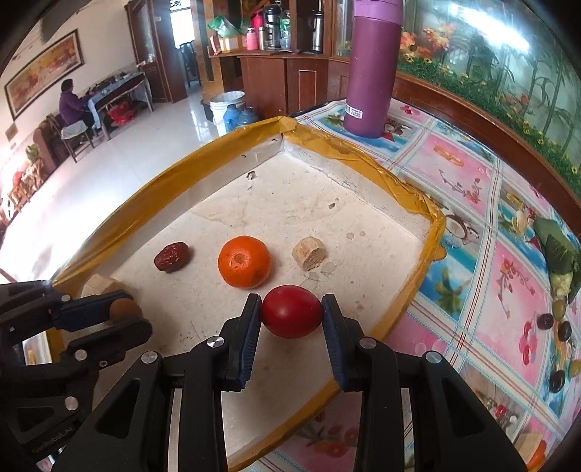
Tell me the distance from the camera to the surface at (356, 203).
A) 0.190 meters
B) 0.105 meters
Answer: A
Tell me the distance from the camera to the surface at (208, 334).
A) 0.399 meters
B) 0.134 meters
C) 0.689 meters
D) 0.231 meters
Answer: B
Tell me the distance from the camera to the surface at (259, 376).
A) 0.081 meters
B) 0.250 meters
C) 0.172 meters
D) 0.118 meters
Answer: D
Tell me the distance from the camera to the surface at (435, 93).
A) 0.681 meters
B) 0.310 meters
Answer: A
